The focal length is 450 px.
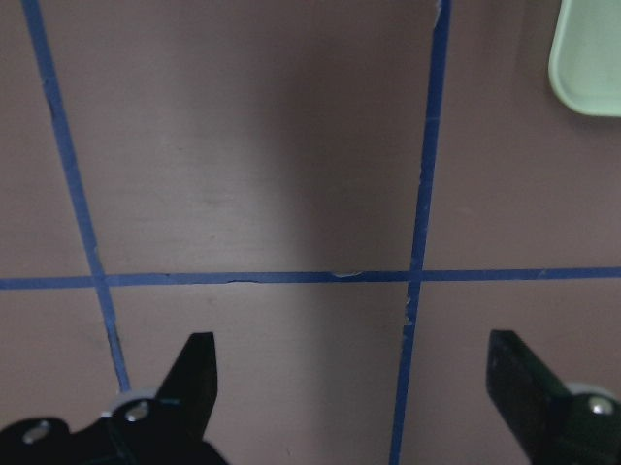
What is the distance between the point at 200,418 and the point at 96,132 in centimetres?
23.2

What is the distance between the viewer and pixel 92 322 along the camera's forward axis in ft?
1.167

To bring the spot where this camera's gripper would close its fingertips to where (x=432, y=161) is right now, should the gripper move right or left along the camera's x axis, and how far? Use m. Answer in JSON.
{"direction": "right", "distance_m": 0.067}

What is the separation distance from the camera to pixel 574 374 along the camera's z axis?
399 mm

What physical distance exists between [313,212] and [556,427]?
23.9 centimetres

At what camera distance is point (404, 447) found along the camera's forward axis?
43.0cm

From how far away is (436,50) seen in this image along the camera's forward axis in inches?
11.05

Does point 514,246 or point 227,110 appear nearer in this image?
point 227,110

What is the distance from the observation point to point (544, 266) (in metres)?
0.351

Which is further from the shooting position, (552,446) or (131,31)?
(131,31)

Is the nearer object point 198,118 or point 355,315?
point 198,118

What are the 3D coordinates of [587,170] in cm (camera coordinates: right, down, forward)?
(19.0, -4.2, 31.9)

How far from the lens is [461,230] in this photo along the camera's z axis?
334 millimetres

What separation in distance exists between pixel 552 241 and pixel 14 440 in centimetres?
34.8

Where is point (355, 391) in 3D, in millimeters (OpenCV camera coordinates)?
(33, 141, 397)

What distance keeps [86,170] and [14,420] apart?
0.254 meters

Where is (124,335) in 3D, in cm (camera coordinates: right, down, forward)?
(-15.5, 8.4, 36.2)

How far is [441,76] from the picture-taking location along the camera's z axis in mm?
287

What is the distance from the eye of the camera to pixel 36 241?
0.325 metres

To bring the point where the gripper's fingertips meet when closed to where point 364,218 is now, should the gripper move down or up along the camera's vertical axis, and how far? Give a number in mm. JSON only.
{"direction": "up", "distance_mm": 48}

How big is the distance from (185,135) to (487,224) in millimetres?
222

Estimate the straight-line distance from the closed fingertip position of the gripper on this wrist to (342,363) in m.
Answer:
0.236

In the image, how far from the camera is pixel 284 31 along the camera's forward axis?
0.273 meters

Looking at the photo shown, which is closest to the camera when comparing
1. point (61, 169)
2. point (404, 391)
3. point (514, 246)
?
point (61, 169)

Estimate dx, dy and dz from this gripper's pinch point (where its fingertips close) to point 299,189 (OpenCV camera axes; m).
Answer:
(-0.025, -0.068, 0.157)

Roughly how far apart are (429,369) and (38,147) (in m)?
0.342

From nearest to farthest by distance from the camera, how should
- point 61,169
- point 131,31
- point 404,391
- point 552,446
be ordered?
1. point 552,446
2. point 131,31
3. point 61,169
4. point 404,391
